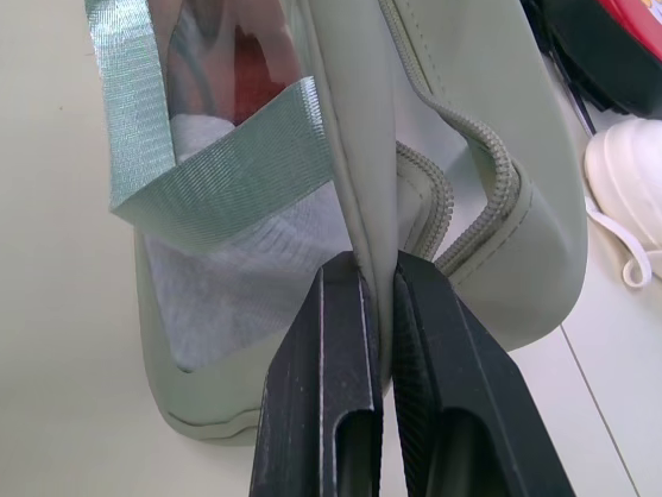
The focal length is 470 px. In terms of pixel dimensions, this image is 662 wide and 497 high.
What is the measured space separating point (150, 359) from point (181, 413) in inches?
0.97

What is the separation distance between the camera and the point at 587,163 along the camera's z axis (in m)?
0.379

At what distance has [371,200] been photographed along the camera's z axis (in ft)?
0.265

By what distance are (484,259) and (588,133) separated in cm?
38.3

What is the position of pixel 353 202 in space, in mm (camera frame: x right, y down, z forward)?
(4, -8, 81)

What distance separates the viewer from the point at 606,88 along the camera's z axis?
40.0cm

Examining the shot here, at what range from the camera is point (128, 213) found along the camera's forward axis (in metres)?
0.127

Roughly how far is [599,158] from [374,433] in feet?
1.265

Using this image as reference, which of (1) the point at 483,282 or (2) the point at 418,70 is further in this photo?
(2) the point at 418,70

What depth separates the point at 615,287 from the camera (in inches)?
14.28

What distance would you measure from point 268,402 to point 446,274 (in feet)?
0.162

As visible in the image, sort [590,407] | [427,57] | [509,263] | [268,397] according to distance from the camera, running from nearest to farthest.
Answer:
[268,397]
[509,263]
[427,57]
[590,407]

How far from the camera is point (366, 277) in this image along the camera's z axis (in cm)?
7.7

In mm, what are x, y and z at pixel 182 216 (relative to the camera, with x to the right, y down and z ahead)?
(-39, -8, 124)

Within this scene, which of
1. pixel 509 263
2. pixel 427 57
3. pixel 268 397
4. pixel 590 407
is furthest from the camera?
pixel 590 407

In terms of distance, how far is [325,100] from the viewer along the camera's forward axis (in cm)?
8.4

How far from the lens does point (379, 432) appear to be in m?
0.061

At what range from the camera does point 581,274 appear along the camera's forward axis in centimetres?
11.0

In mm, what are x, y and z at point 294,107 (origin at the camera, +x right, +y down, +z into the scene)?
(-7, -27, 89)

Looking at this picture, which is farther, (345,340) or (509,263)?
(509,263)

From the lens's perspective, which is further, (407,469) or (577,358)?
(577,358)
